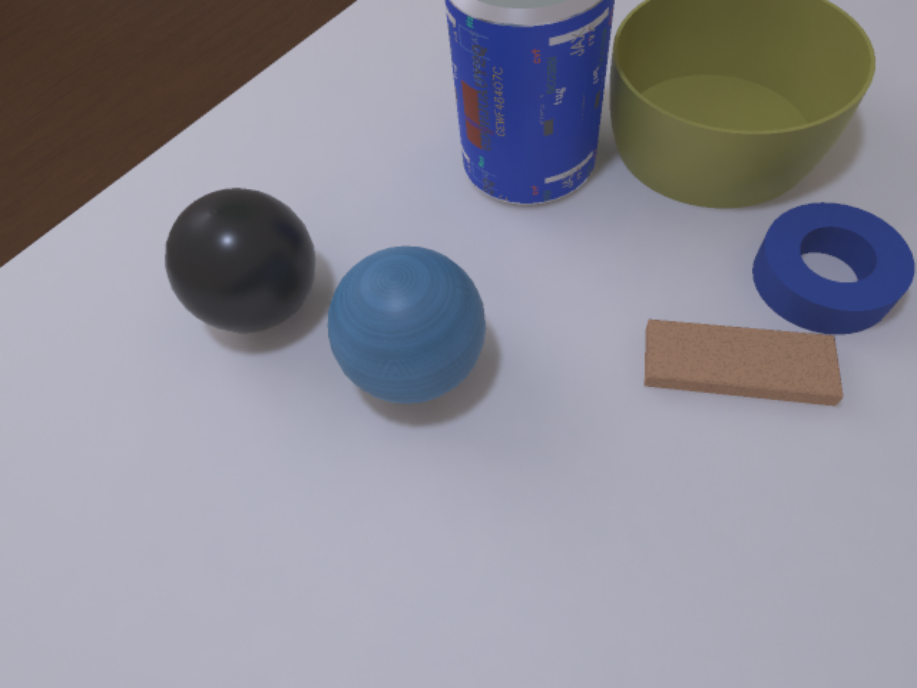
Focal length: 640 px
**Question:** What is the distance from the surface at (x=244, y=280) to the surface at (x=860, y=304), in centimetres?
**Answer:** 26.2

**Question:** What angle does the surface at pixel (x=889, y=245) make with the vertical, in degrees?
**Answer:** 90

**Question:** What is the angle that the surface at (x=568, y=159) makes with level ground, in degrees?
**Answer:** 90

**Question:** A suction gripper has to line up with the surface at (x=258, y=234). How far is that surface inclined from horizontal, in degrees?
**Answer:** 37

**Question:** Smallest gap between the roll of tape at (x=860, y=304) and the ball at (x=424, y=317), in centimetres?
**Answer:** 13.2

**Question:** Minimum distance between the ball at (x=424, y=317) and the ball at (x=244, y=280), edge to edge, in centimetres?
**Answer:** 2.2

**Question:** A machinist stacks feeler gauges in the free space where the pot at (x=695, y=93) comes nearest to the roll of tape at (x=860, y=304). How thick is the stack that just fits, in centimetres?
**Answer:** 1.6

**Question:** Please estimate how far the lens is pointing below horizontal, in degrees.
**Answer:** 58

